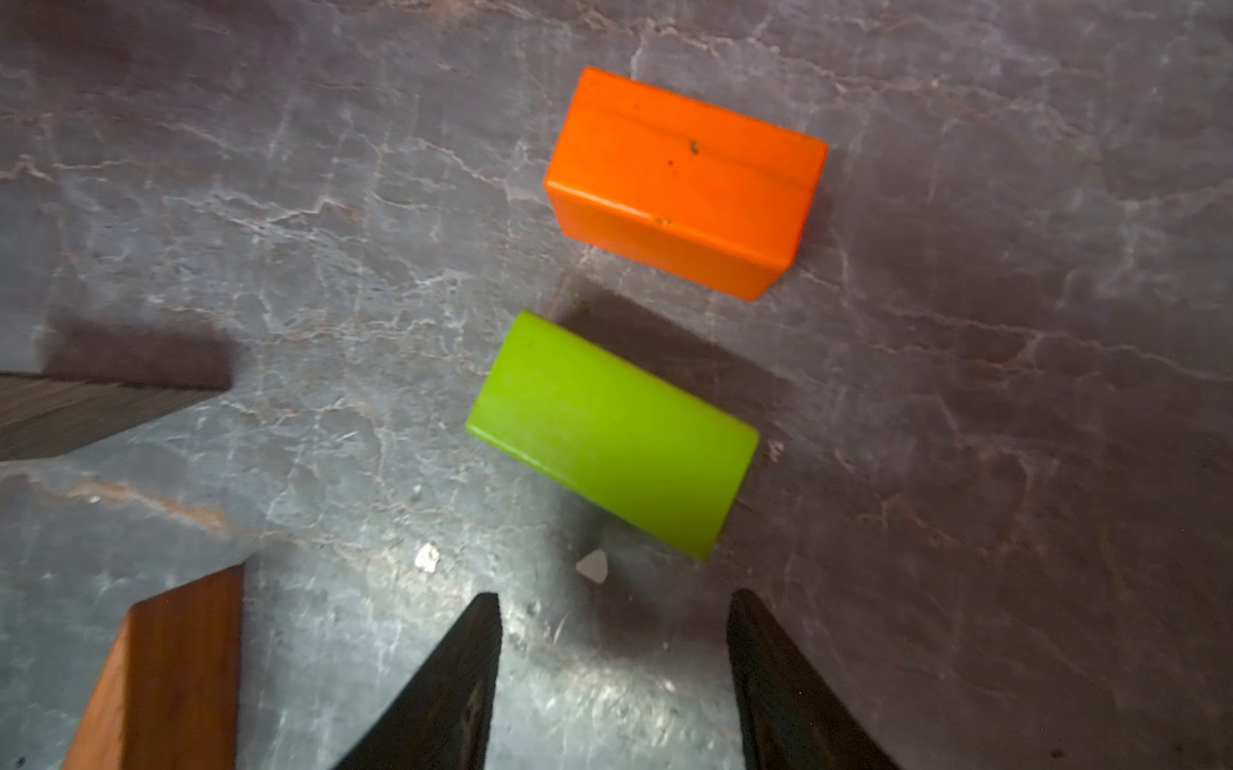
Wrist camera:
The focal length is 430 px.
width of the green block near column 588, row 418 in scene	30mm
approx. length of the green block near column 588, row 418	61mm
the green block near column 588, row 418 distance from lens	99mm
